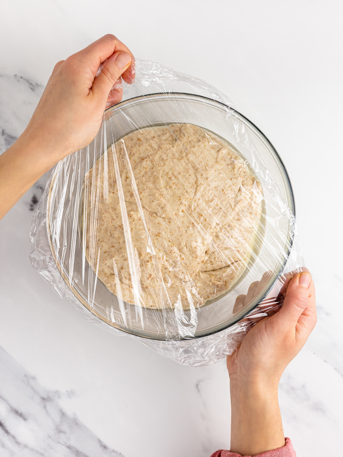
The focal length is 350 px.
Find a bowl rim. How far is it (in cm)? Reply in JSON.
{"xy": [292, 226], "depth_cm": 36.8}
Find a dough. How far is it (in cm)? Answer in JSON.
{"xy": [170, 217], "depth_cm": 36.3}
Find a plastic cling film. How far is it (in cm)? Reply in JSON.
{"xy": [169, 220], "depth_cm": 36.3}
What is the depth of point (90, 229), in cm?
37.5
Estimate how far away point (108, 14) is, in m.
0.461
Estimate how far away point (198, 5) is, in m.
0.465
